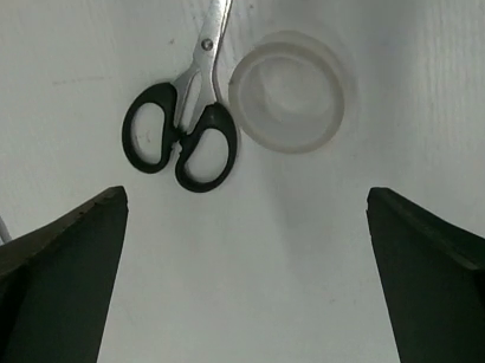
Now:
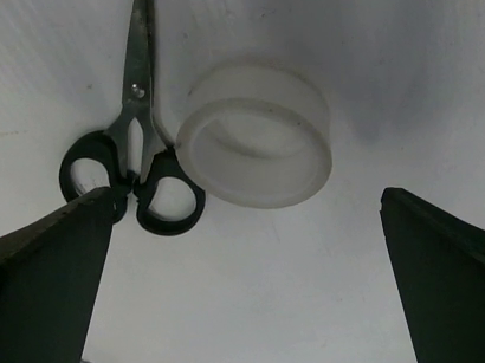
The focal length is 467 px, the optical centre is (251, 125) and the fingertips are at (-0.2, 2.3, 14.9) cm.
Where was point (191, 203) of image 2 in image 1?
[223, 159]
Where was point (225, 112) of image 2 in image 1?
[272, 56]
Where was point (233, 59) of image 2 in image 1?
[282, 28]
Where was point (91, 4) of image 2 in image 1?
out of view
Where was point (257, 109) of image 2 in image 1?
[296, 52]
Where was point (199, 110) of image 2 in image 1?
[252, 53]
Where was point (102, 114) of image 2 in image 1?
[174, 66]
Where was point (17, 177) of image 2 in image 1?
[87, 123]
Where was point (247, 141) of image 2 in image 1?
[283, 92]
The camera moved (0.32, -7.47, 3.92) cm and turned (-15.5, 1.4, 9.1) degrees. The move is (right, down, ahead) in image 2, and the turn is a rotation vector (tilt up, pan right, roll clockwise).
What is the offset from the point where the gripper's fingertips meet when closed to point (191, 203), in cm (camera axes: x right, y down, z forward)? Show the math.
In image 1: (223, 159)
Lens distortion: small
With the camera's turn undone = (223, 159) rotated by (15.5, -1.4, -9.1) degrees = (207, 37)
Shift in y = 37 − 203 = -166 px
Pixels from centre = 37 − 125 = -88 px
Depth = (focal length × move down − pixels from centre × move ahead) / shift = (467 × (-7.47) − (-88) × 3.92) / (-166) = (-3488.49 − (-344.96)) / (-166) = -3143.53 / (-166) = 18.9 cm
Right of the camera = (x − centre x) × depth / focal length = (191 − 251) × 18.9 / 467 = -2.4 cm
Down from the camera = (y − centre y) × depth / focal length = (203 − 125) × 18.9 / 467 = 3.2 cm
From the fingertips = (right, down, depth) − fingertips = (-2.4, 3.2, 18.9) − (-0.2, 2.3, 14.9) = (-2.2, 0.9, 4.0) cm
If I closed now, would that point be between the fingertips? no
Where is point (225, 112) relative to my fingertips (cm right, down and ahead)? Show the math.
In image 1: (272, 56)
Lens distortion: small
With the camera's turn undone = (272, 56) rotated by (15.5, -1.4, -9.1) degrees = (239, -83)
Shift in y = -83 − 112 = -195 px
Pixels from centre = -83 − 125 = -208 px
Depth = (focal length × move down − pixels from centre × move ahead) / shift = (467 × (-7.47) − (-208) × 3.92) / (-195) = (-3488.49 − (-815.36)) / (-195) = -2673.13 / (-195) = 13.7 cm
Right of the camera = (x − centre x) × depth / focal length = (225 − 251) × 13.7 / 467 = -0.8 cm
Down from the camera = (y − centre y) × depth / focal length = (112 − 125) × 13.7 / 467 = -0.4 cm
From the fingertips = (right, down, depth) − fingertips = (-0.8, -0.4, 13.7) − (-0.2, 2.3, 14.9) = (-0.6, -2.7, -1.2) cm
If I closed now, would that point be between the fingertips? no
